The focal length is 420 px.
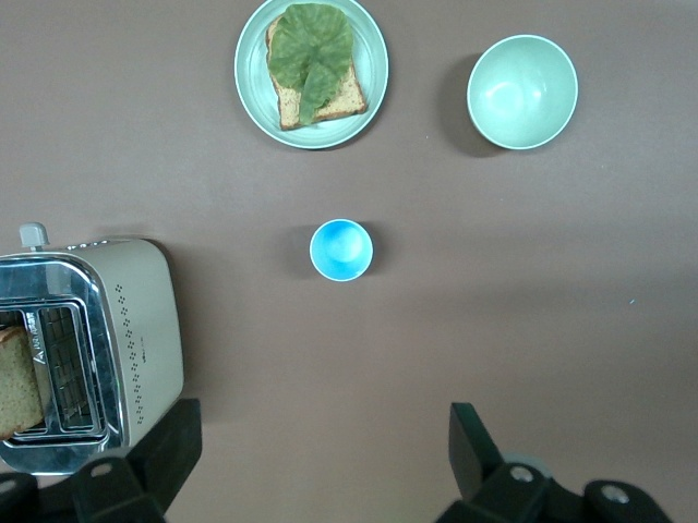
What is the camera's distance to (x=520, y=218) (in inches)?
23.31

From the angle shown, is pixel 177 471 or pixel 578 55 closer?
pixel 177 471

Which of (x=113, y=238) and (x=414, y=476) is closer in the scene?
(x=113, y=238)

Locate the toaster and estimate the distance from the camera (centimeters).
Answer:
(92,343), 44.4 centimeters

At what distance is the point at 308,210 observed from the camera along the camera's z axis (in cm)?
59.6

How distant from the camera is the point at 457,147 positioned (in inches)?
22.76

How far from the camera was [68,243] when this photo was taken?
0.606 m

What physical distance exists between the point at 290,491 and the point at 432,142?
0.574 meters

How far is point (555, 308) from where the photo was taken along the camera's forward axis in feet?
2.007

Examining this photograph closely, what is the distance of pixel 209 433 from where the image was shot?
0.651m

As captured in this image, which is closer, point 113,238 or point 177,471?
point 177,471

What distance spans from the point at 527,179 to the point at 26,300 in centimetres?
61.8

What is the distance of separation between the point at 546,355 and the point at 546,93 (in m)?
0.368

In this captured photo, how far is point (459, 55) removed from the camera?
559 millimetres

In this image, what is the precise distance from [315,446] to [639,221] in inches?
22.73

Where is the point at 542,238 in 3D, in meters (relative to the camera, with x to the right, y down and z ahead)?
(0.269, -0.040, 0.596)

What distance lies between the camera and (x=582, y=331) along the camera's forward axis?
0.617 metres

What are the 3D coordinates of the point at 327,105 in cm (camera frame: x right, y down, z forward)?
(-3.2, -21.0, 54.8)
